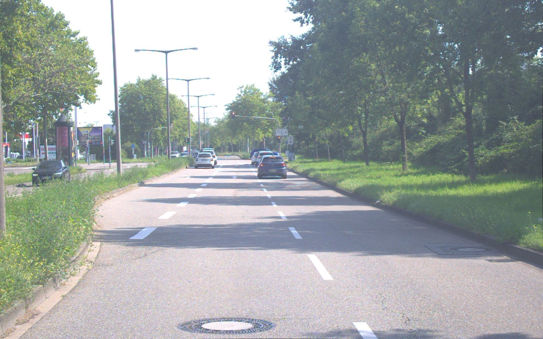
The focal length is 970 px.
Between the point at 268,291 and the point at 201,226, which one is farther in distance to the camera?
the point at 201,226

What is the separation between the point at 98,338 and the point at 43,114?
6659cm

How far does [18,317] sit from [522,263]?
7.78 m

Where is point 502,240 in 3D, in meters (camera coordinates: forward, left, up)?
(15.18, -3.66, -1.16)

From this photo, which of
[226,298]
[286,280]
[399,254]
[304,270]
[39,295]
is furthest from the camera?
[399,254]

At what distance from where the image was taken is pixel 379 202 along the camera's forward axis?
2993 centimetres

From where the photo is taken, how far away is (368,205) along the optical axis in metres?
29.3

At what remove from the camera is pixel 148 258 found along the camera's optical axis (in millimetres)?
14052

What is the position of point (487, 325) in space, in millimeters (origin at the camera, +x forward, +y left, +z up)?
(8742, -1969, -1426)

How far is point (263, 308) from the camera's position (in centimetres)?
945

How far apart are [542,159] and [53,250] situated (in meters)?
26.0

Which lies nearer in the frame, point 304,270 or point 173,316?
point 173,316

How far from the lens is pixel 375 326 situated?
8.40 metres

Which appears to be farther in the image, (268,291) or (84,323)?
(268,291)

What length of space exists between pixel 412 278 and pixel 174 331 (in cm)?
443

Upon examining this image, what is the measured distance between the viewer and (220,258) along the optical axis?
14.1m

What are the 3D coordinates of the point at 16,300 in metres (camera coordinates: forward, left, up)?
(8.56, 2.24, -1.18)

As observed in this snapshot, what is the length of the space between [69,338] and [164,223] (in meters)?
13.2

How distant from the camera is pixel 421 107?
47.6 metres

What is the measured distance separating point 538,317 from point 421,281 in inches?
104

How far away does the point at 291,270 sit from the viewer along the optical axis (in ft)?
41.1

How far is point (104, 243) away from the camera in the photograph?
53.7 ft

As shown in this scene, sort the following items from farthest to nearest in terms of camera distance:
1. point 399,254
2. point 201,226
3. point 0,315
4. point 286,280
point 201,226, point 399,254, point 286,280, point 0,315
